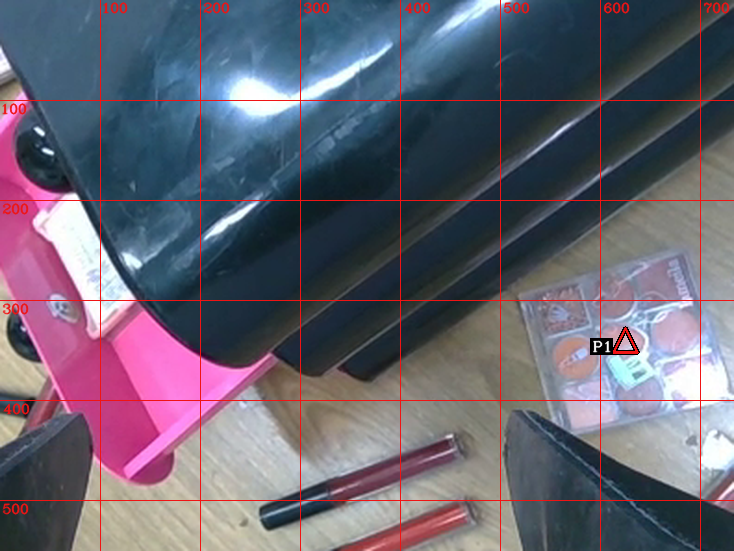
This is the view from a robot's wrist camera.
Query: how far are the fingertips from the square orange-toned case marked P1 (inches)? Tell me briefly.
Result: Estimated at 8.2 inches.
